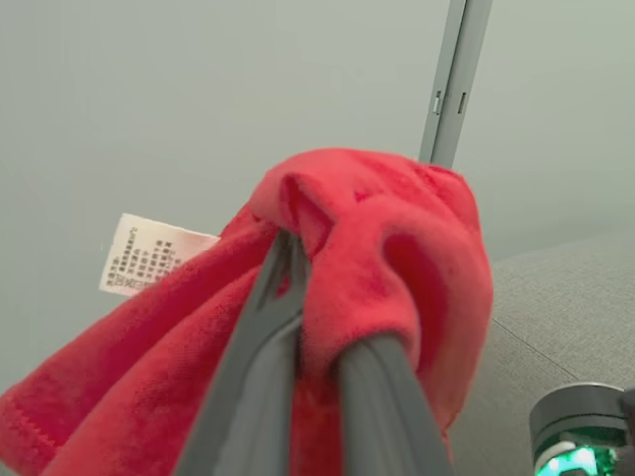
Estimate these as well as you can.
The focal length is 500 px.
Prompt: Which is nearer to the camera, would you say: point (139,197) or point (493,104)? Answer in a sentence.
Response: Of point (139,197) and point (493,104), the shallower in depth is point (139,197).

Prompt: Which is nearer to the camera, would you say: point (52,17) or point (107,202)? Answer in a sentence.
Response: Of point (52,17) and point (107,202), the shallower in depth is point (52,17).

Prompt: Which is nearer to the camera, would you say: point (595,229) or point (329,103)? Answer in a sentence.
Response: Of point (595,229) and point (329,103), the shallower in depth is point (329,103).

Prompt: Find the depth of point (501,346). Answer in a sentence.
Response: Point (501,346) has a depth from the camera of 51.0 cm.

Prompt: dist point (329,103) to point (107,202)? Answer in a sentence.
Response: The distance separating point (329,103) and point (107,202) is roughly 31.2 cm.

